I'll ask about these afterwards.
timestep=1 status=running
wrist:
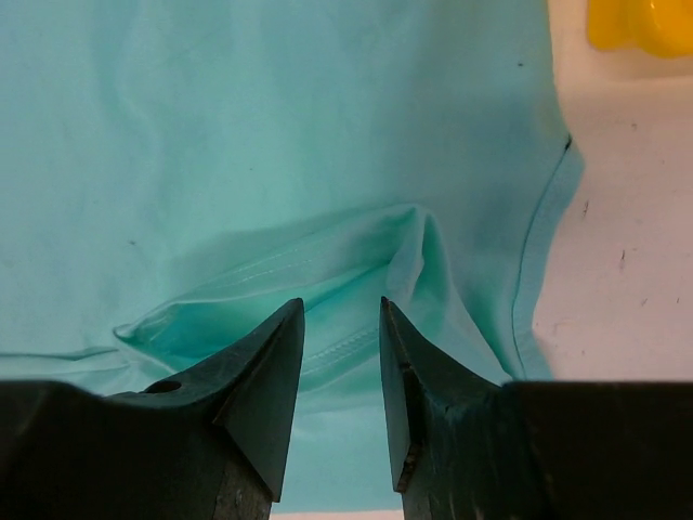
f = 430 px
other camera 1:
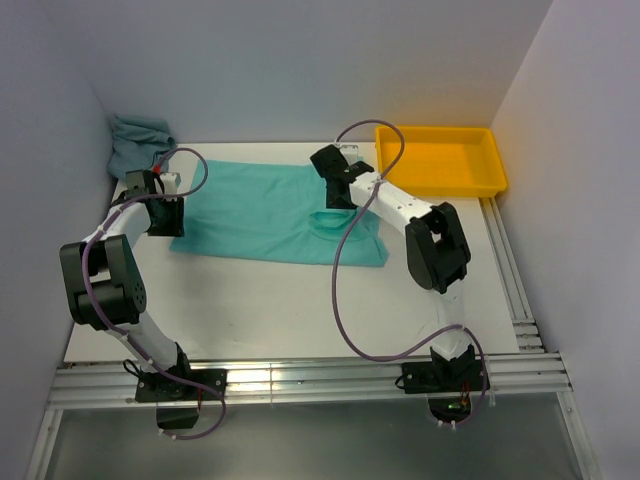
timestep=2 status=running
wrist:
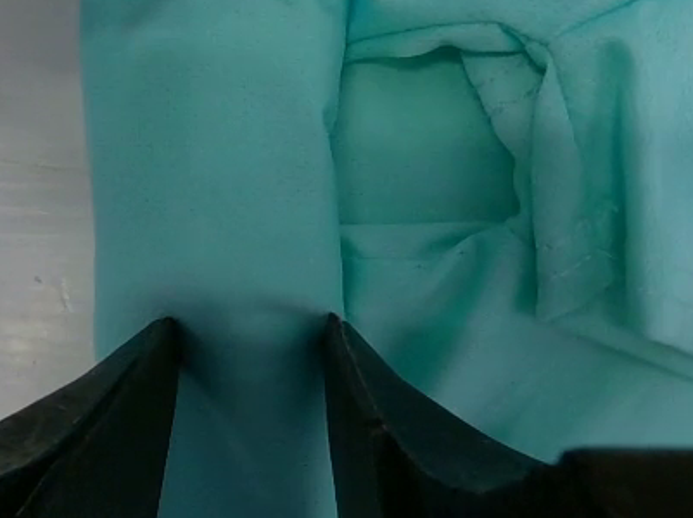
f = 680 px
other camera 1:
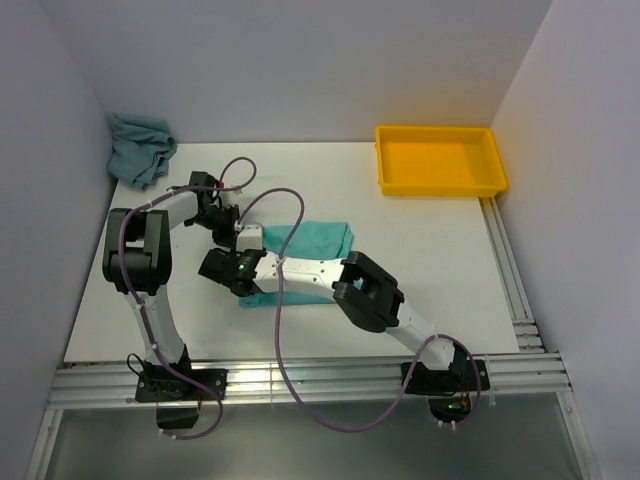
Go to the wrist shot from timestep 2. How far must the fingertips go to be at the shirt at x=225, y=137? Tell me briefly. Measured from the fingertips, the shirt at x=225, y=137 is 4.4 cm away.
